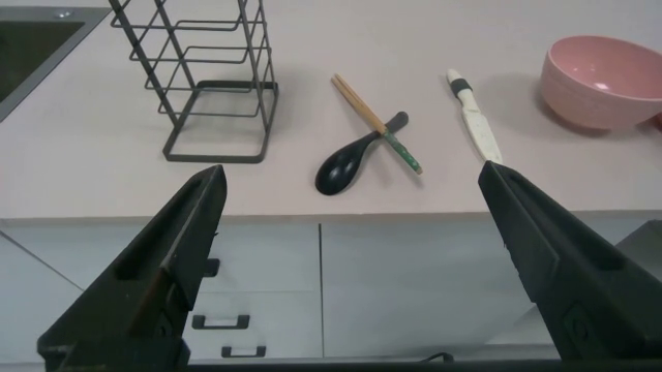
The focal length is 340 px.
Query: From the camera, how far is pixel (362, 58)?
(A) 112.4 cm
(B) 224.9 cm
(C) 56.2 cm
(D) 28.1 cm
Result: C
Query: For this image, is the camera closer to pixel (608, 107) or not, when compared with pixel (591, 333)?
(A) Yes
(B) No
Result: B
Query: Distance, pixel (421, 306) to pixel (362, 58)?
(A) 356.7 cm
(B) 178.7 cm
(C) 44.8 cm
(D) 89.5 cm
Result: C
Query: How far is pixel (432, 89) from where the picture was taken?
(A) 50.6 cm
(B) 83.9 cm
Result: A
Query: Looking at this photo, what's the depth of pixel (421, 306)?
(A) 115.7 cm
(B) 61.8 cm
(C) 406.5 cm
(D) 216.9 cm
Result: B
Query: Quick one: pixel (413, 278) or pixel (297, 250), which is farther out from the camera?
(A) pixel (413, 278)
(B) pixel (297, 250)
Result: A
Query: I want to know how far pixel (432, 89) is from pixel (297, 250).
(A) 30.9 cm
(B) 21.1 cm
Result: A
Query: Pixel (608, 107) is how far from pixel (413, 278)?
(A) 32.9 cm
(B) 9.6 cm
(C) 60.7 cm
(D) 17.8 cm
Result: A
